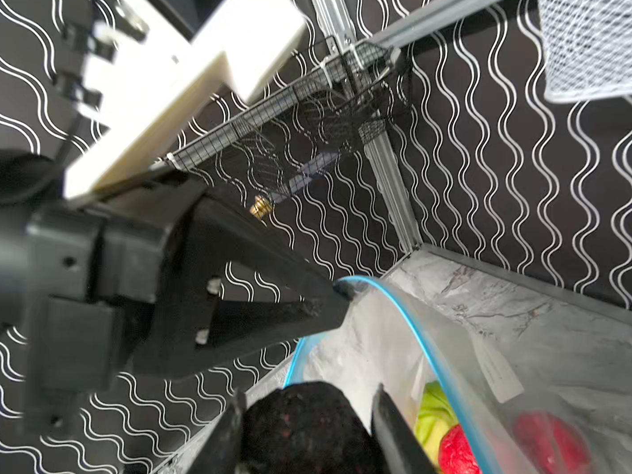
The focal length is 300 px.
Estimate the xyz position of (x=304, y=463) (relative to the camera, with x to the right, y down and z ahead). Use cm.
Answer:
(-0.3, 5.3, 7.4)

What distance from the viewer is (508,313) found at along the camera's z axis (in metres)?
0.45

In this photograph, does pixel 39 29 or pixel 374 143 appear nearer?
pixel 39 29

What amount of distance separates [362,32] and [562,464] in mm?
594

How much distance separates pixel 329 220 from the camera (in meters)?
0.63

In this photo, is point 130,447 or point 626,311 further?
point 130,447

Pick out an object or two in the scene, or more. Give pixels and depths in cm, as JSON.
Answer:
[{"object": "dark eggplant", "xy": [304, 432], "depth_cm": 8.1}]

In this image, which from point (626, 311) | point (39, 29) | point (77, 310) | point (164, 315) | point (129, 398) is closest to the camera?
point (77, 310)

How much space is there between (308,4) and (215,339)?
578 millimetres

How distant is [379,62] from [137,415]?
703 mm

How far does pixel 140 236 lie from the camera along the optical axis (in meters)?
0.08

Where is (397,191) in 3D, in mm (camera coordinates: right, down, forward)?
(180, -96, 668)

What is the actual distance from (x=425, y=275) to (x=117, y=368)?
576 millimetres

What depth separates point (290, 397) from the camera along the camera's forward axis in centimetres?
9.1

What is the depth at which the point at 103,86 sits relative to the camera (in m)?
0.10

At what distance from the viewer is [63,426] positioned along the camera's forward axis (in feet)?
0.27

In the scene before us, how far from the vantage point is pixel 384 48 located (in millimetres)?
449

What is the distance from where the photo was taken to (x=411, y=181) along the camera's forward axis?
25.23 inches
